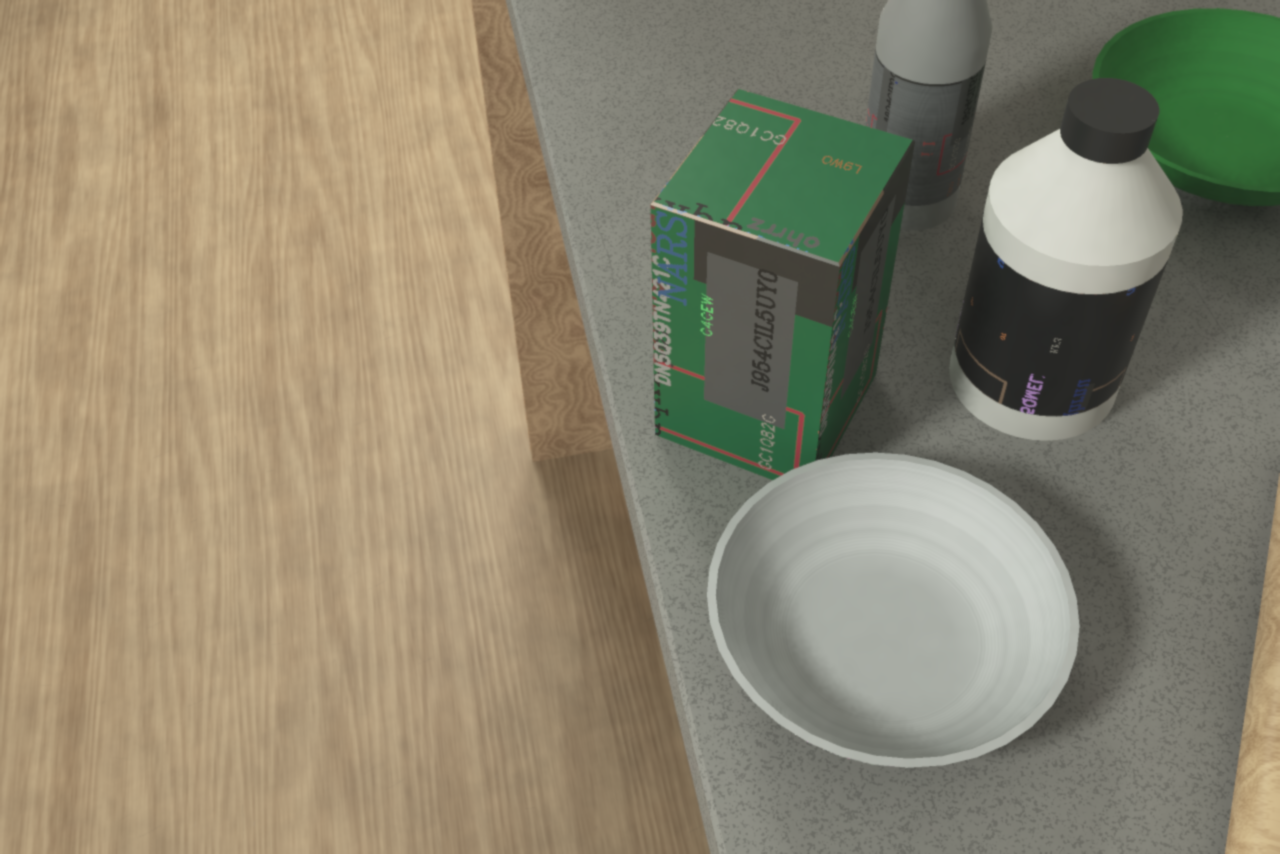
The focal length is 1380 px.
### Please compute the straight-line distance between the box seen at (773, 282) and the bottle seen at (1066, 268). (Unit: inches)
They're about 4.2 in apart.

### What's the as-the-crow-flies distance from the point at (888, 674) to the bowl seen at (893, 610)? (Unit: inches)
Estimated: 1.0 in.

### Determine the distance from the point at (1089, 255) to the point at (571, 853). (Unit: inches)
Just about 33.7 in.

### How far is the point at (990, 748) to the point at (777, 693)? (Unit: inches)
It comes to 2.8 in.

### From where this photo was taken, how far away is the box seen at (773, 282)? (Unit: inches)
It's about 18.1 in away.

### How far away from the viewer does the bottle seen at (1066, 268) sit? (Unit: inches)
Roughly 18.9 in from the viewpoint.

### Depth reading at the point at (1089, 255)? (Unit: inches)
About 18.8 in.

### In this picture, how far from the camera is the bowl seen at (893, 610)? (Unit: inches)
About 19.6 in.

